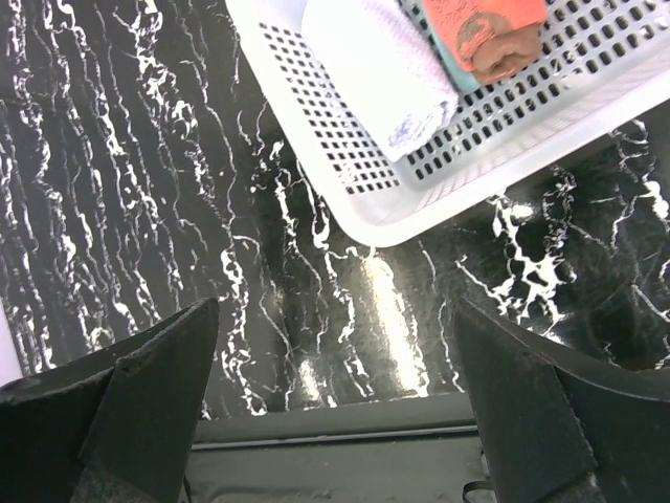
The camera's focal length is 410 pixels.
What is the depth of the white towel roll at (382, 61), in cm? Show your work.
Actual size ~ 8.5 cm
Edges: (338, 90), (422, 37)
Apparent size = sqrt((422 - 338)**2 + (90 - 37)**2) = 99 px
Distance from the camera = focal length * actual size / apparent size = 410 * 8.5 / 99 = 35.2 cm
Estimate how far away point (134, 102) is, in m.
0.53
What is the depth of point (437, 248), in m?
0.38
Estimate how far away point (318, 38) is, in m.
0.34
